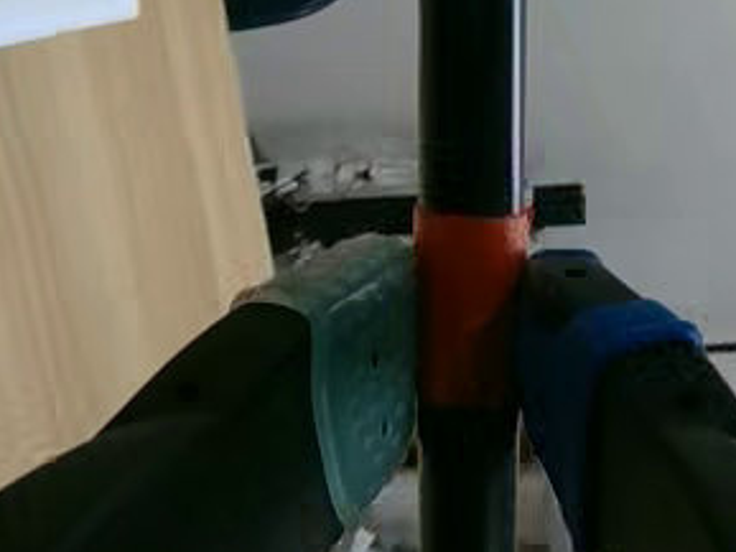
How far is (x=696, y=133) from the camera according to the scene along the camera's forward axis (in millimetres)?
1794

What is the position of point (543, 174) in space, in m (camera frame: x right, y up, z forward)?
(0.348, 0.202, 1.957)

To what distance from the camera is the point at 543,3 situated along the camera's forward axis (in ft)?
5.260

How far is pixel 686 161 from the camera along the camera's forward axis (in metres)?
1.859

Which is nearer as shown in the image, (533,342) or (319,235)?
(533,342)

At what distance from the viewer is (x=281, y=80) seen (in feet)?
6.240

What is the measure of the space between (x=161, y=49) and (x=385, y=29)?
1.245 m

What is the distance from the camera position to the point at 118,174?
1.747 feet

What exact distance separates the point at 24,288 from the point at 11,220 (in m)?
0.031

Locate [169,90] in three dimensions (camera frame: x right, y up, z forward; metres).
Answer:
(-0.107, 0.103, 0.578)

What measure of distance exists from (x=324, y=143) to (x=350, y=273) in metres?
1.968

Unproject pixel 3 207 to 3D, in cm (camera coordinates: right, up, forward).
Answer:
(-15.1, 2.9, 45.7)

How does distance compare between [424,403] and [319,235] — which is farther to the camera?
[319,235]

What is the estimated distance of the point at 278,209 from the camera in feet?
6.961

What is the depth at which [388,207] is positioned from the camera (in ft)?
6.787

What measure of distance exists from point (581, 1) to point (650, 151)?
0.388 meters

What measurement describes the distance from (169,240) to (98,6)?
20.1 centimetres

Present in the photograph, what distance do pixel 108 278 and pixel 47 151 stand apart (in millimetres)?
72

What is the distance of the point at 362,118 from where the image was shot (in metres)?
1.975

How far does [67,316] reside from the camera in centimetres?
49.1

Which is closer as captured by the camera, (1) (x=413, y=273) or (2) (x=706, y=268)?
(1) (x=413, y=273)
